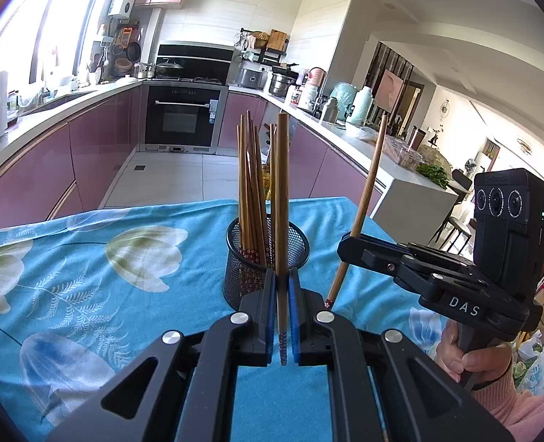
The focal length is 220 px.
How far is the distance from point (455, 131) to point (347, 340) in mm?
5272

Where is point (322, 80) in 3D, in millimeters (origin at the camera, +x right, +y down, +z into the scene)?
(395, -1124, 1484)

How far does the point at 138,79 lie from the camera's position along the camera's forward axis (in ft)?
5.134

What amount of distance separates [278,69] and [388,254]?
2116 millimetres

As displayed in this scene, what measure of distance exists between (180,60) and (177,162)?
1.220 m

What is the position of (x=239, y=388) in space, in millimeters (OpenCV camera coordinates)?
(-35, 173, 178)

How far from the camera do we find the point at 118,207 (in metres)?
1.319

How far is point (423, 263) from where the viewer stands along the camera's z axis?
0.372ft

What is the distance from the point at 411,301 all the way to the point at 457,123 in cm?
504.7

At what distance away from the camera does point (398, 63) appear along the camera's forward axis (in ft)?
8.544

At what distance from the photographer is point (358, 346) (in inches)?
2.41

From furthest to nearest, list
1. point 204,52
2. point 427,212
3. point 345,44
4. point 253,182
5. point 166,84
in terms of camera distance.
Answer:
point 204,52 → point 166,84 → point 345,44 → point 427,212 → point 253,182

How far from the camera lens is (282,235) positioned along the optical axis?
0.117 metres

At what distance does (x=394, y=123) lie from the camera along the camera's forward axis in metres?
2.351

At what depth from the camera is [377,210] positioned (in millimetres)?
692

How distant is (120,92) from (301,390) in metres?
1.899

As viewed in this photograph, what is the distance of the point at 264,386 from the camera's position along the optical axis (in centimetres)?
18.6

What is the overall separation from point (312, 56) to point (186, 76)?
4.497 ft

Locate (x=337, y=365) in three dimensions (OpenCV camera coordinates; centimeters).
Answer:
(1.9, 4.4, 5.5)

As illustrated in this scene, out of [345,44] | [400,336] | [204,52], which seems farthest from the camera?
[204,52]

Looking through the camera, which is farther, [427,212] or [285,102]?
[285,102]

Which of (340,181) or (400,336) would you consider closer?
(400,336)
